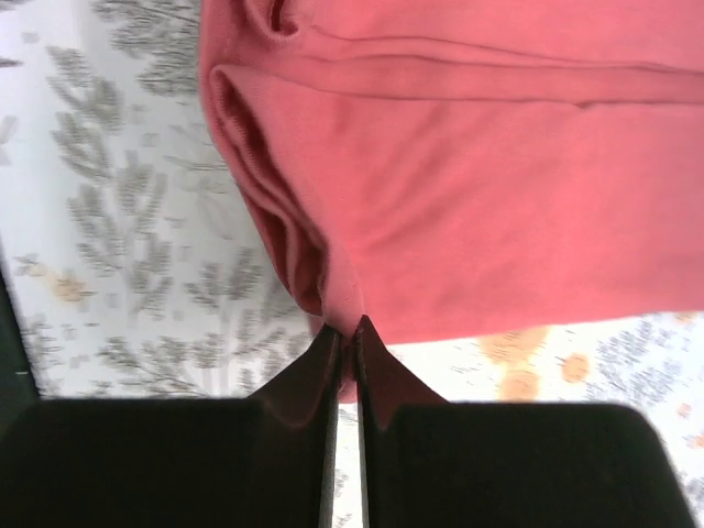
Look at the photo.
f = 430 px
**Question:** How far are the surface at 622,294 and the surface at 136,354 from each other (meters)? No need to be exact. Tell me briefly.
**Answer:** Just about 0.26 meters.

**Question:** Work out which of the surface at 622,294 and the surface at 54,261 is closer to the camera. Answer in a sentence.
**Answer:** The surface at 54,261 is nearer.

**Question:** In the actual world, the surface at 464,81 is how far from the surface at 451,191 (meters)? No need to be exact. Answer in a sentence.
**Answer:** They're about 0.05 meters apart.

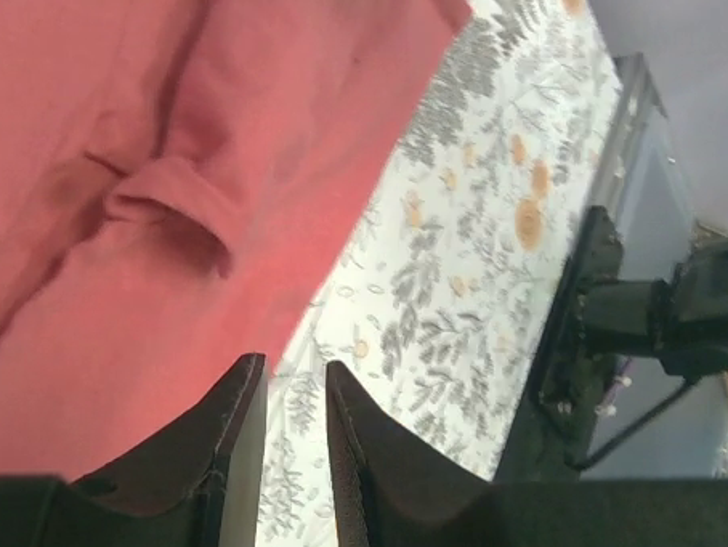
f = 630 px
**Question:** How far are the surface at 717,470 and the surface at 316,29 from each other (meters)? No need to be exact. Tell me briefly.
**Answer:** Just about 0.85 meters.

**Question:** Work out which of the surface at 254,275 and the surface at 436,393 is closer to the camera. Answer in a sentence.
**Answer:** The surface at 254,275 is nearer.

**Question:** In the actual world, the surface at 368,12 is how far from the surface at 66,384 (meters)? No need to be exact. Answer in a sentence.
**Answer:** They're about 0.23 meters apart.

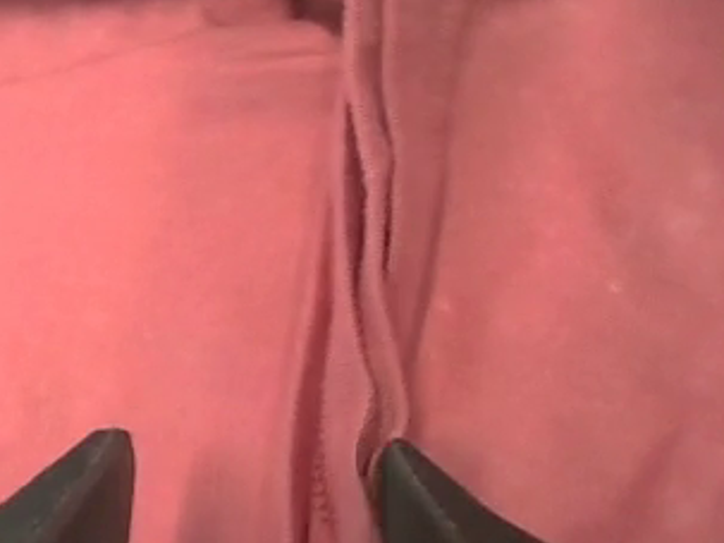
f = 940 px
**Question:** How far are the surface at 405,206 and the surface at 206,101 from each other (meters)? No need to be exact. Tell me briefly.
**Answer:** Just about 0.05 meters.

**Question:** Work out which of the surface at 405,206 and the surface at 206,101 is closer to the camera. Answer in a sentence.
**Answer:** The surface at 405,206 is nearer.

**Question:** In the actual world, the surface at 543,192 is how far from the surface at 663,166 (meters)? No need to be exact. Answer in a sentence.
**Answer:** They're about 0.02 meters apart.

